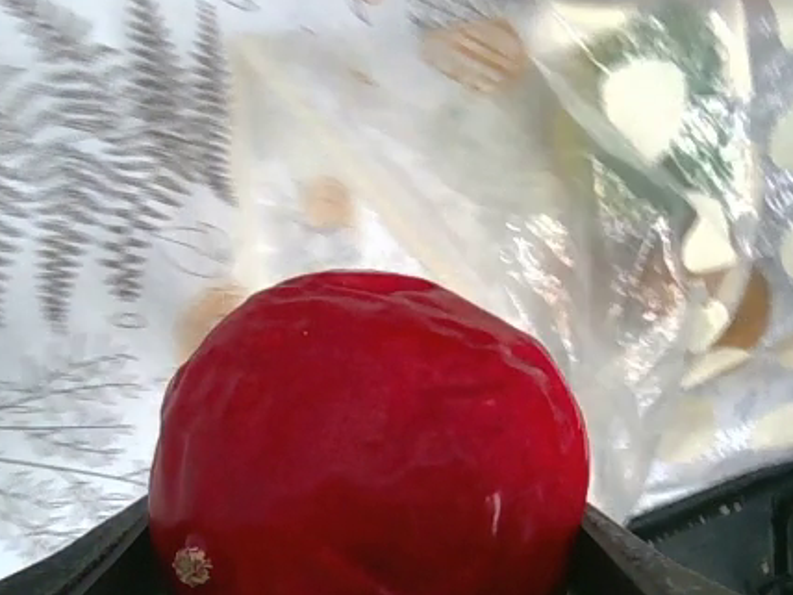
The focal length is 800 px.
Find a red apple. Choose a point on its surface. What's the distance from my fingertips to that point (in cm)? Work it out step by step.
Where the fingertips would meet: at (364, 515), depth: about 14.9 cm
Red apple: at (369, 479), depth: about 10.5 cm
Forward = object depth - fingertip depth = 10.5 - 14.9 = -4.4 cm
Right of the fingertips: about 0.1 cm
Down from the fingertips: about -1.0 cm
Distance = sqrt(forward^2 + right^2 + down^2) = sqrt((-4.4)^2 + 0.1^2 + (-1.0)^2) = 4.5 cm
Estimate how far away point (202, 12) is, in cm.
24.3
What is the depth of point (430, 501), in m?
0.106
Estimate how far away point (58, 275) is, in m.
0.235
